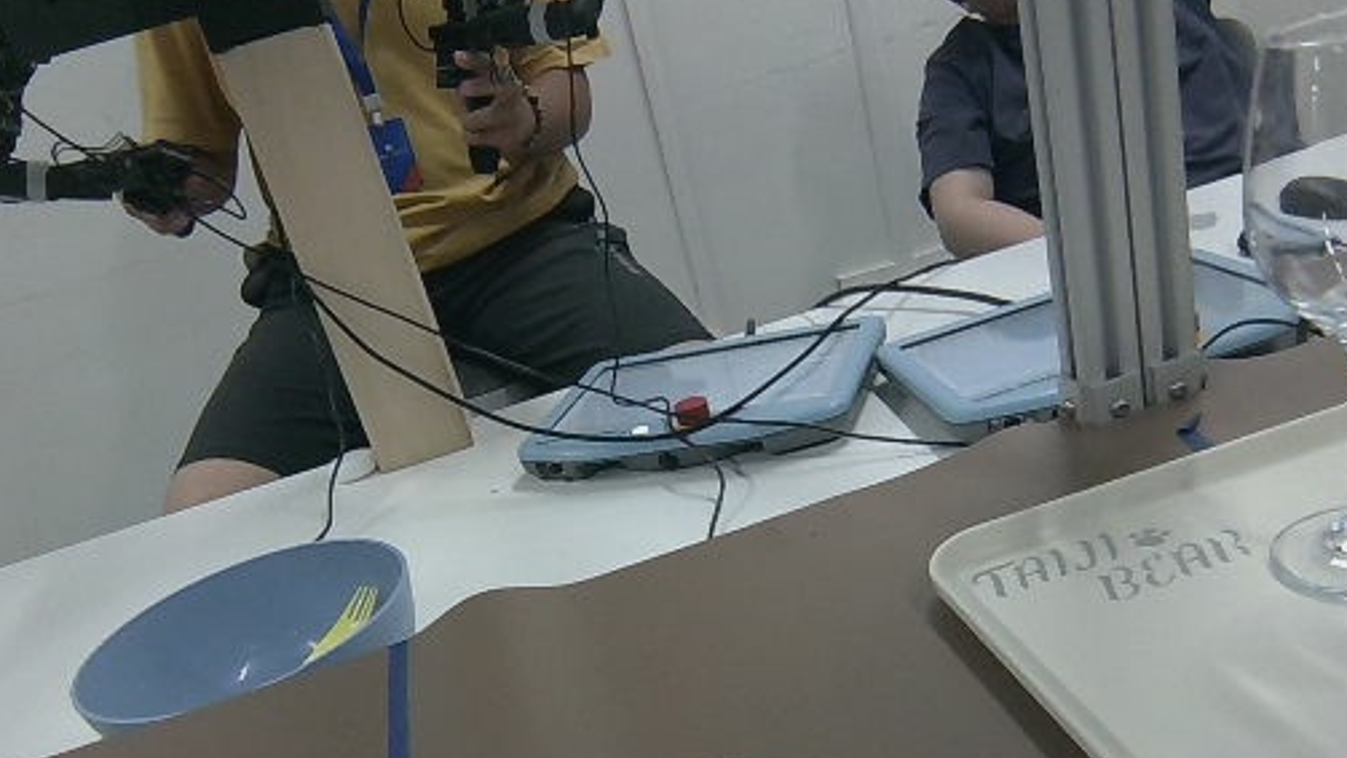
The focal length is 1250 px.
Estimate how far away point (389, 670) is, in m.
0.599
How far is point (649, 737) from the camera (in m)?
0.493
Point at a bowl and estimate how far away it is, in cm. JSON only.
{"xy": [236, 633], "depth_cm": 78.2}
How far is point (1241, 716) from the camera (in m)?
0.410
